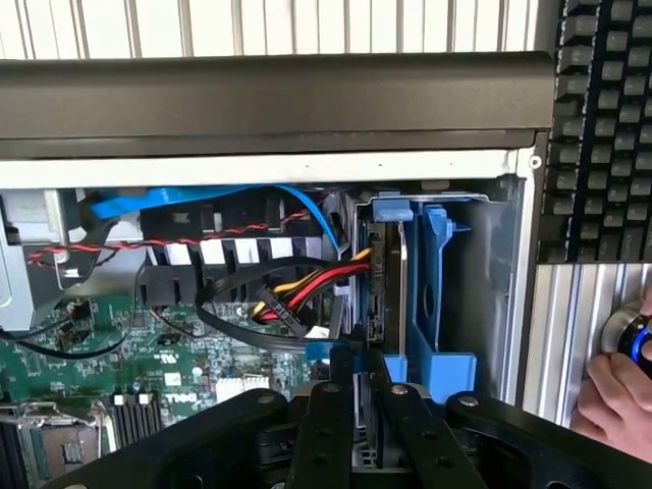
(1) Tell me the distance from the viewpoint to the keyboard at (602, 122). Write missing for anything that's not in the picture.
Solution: about 28.5cm
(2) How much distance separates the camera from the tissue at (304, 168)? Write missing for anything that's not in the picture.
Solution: missing
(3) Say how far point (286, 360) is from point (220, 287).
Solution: about 14.4cm
